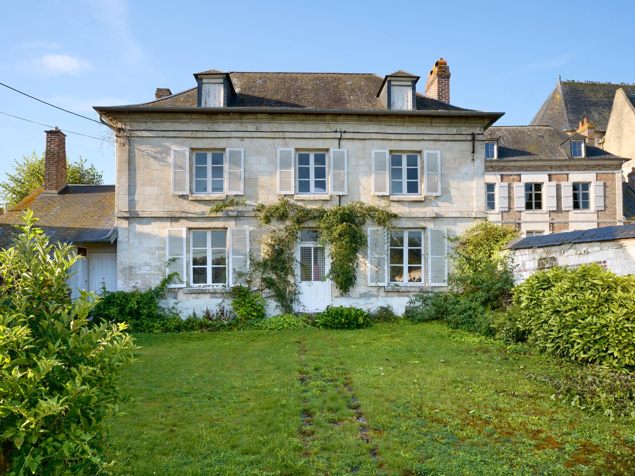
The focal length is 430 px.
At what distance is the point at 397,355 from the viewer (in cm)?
735

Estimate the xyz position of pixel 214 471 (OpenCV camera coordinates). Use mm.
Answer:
(-810, 1831, 3346)

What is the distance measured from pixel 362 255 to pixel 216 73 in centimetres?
629

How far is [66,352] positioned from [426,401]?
3932 mm

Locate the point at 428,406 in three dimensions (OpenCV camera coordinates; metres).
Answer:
(1.24, 1.89, 4.80)

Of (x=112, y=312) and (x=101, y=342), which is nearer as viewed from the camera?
(x=101, y=342)

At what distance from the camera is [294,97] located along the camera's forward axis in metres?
12.4

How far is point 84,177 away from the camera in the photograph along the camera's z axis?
90.7ft

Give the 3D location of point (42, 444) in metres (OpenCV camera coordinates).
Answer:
(-1.33, 1.00, 2.05)

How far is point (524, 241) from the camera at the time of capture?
8.98m

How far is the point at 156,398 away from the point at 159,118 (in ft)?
27.6

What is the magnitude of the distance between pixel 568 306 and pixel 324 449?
13.9 feet

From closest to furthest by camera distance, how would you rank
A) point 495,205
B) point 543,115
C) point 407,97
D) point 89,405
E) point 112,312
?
point 89,405 → point 112,312 → point 407,97 → point 495,205 → point 543,115

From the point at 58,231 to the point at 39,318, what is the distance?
10.4 metres

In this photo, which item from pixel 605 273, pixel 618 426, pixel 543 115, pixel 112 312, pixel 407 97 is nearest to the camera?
pixel 618 426

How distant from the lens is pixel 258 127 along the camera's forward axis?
1158 centimetres

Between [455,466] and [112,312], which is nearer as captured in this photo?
[455,466]

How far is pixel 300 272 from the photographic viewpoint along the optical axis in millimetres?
11581

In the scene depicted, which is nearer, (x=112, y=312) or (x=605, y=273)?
(x=605, y=273)

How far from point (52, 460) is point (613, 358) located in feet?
20.3

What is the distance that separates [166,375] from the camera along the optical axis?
6.23 metres

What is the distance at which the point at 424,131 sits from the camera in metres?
11.9

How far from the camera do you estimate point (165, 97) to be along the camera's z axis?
12.0m
